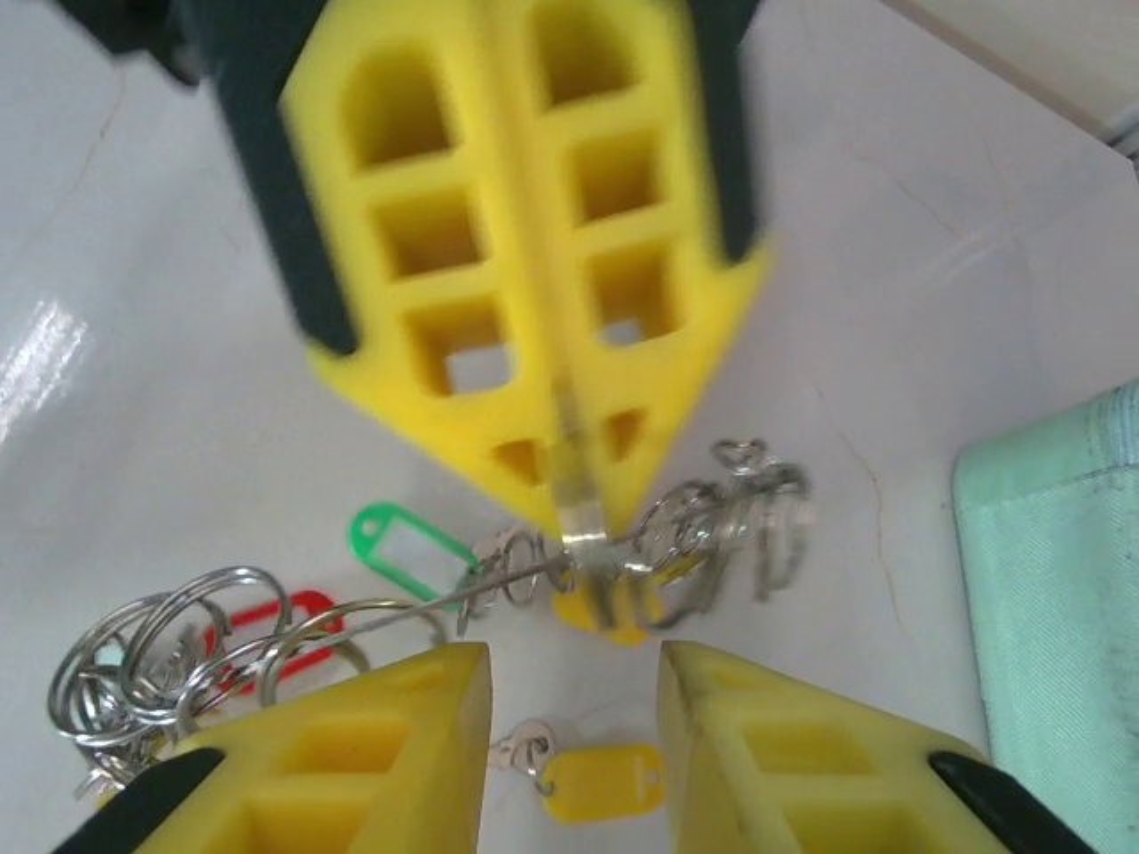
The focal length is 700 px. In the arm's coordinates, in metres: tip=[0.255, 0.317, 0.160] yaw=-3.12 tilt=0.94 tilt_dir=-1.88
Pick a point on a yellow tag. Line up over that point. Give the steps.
Yellow tag: pixel (602, 783)
Where the gripper would land: (380, 701)
Offset right in the image: about 0.076 m
Offset up in the image: about -0.024 m
Image right, in the arm's axes = (cos(yaw), sin(yaw)) = (cos(-3.12), sin(-3.12)) = (-1.000, -0.022)
Image up, in the arm's axes = (-sin(yaw), cos(yaw)) = (0.022, -1.000)
Move = offset right * image right + offset up * image up = 0.076 * (-1.000, -0.022) + (-0.024) * (0.022, -1.000) = (-0.077, 0.022) m
Target = tip + move = (0.255, 0.317) + (-0.077, 0.022) = (0.178, 0.339) m
Length of the move = sqrt((-0.077)^2 + 0.022^2) = 0.080 m
Lined up before moving (within 0.02 m)? 0.080 >= 0.02, so no
